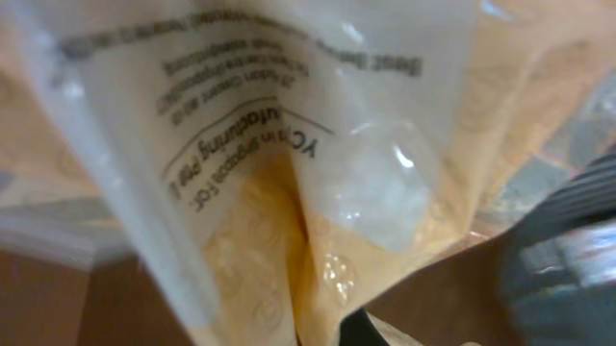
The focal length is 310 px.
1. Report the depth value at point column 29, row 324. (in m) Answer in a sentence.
In this image, the depth of point column 29, row 324 is roughly 0.475m.
